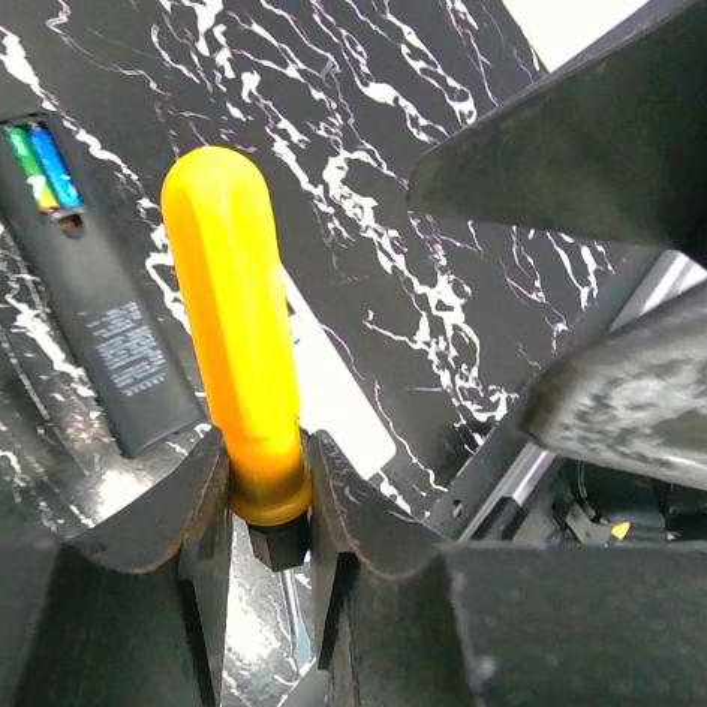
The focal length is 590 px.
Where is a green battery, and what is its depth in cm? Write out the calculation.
Pixel: (17, 135)
Edges: (13, 128), (51, 211)
Apparent size = √((51 - 13)² + (211 - 128)²) = 91 px
Physical size ≈ 4.5 cm
Depth = focal length × physical size / apparent size = 590 × 4.5 / 91 = 29.2 cm
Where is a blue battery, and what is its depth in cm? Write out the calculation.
Pixel: (44, 149)
Edges: (35, 127), (72, 207)
Apparent size = √((72 - 35)² + (207 - 127)²) = 88 px
Physical size ≈ 4.4 cm
Depth = focal length × physical size / apparent size = 590 × 4.4 / 88 = 29.5 cm
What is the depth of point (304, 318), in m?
0.341
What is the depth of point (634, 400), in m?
0.067
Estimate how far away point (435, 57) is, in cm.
44.5
